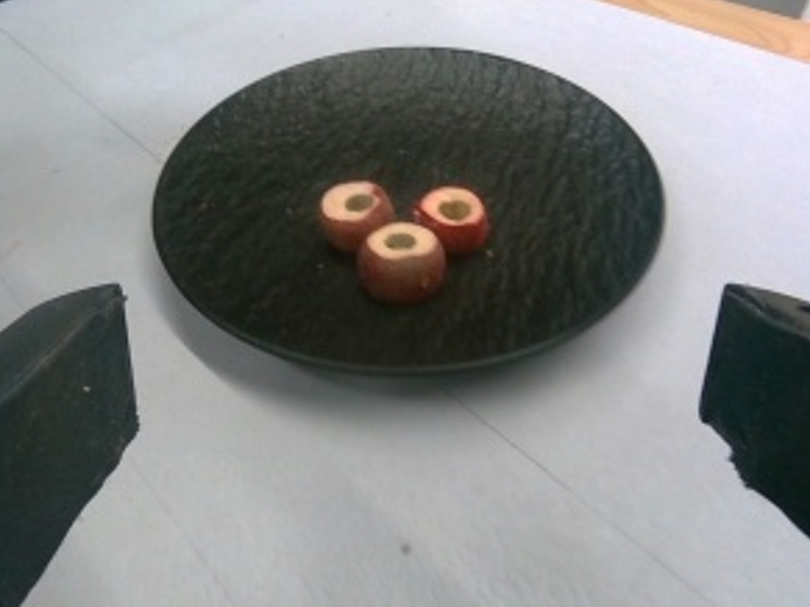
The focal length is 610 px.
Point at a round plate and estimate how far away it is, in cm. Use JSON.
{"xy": [413, 118], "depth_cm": 30.2}
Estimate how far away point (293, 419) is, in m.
0.20
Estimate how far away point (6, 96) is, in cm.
36.7
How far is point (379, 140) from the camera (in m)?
0.29
